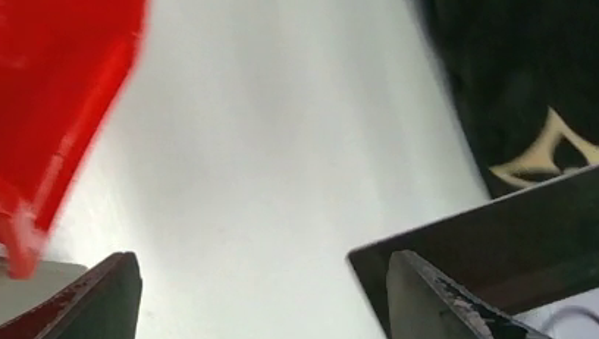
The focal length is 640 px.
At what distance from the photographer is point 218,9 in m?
0.386

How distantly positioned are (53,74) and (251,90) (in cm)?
15.9

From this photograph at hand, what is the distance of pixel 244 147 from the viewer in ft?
1.279

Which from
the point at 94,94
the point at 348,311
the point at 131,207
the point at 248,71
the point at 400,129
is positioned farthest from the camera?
the point at 400,129

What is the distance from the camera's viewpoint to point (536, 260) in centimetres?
18.7

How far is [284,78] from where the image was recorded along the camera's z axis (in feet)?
1.424

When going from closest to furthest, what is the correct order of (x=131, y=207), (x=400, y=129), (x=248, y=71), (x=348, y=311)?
(x=131, y=207)
(x=248, y=71)
(x=348, y=311)
(x=400, y=129)

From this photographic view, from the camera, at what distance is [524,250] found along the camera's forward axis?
0.185 m

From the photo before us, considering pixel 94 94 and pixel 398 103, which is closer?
pixel 94 94

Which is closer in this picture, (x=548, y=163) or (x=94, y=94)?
(x=94, y=94)

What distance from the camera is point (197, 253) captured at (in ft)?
1.138

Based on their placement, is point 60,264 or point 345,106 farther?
point 345,106

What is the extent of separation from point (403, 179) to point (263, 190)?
7.76 inches

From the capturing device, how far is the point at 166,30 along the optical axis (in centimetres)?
34.8

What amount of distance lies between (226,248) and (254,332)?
0.055 meters

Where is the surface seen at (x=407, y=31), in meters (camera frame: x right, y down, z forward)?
(0.101, -0.130, 0.607)

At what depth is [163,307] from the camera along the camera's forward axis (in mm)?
322

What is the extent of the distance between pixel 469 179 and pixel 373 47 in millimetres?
219

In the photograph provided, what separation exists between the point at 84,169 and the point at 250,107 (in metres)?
0.133

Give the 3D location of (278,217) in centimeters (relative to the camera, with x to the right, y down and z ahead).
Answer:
(-1.5, 3.1, 40.9)

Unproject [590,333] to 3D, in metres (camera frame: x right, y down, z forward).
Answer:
(0.380, 0.216, 0.843)

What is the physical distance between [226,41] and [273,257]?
0.451ft

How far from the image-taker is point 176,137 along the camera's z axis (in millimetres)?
345
